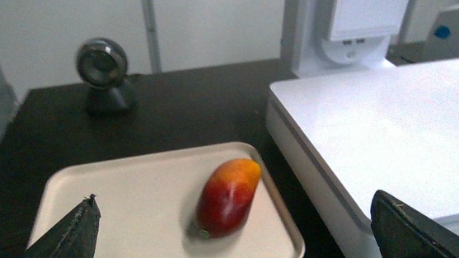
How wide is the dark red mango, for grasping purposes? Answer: 5.6 cm
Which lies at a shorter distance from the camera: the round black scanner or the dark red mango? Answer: the dark red mango
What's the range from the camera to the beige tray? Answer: 39.5 cm
